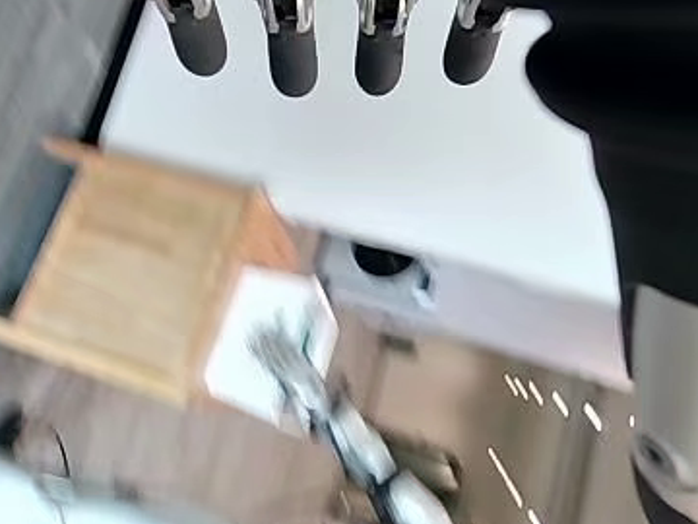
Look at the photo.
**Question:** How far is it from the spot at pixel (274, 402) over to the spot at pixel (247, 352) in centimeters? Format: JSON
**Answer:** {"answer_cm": 8.6}

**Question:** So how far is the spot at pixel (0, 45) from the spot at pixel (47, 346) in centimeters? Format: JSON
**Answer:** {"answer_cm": 42.9}

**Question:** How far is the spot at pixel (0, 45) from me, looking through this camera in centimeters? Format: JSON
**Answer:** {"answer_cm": 83.7}

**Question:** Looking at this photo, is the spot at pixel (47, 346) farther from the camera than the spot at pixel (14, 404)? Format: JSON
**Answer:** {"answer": false}

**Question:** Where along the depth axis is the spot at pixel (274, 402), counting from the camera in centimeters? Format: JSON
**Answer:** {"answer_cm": 93.5}

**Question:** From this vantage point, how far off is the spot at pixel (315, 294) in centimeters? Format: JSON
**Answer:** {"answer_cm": 95.4}

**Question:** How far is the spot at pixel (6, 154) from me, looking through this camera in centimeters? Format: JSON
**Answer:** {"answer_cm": 90.7}

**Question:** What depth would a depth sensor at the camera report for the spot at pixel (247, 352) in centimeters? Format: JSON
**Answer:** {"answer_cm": 94.3}

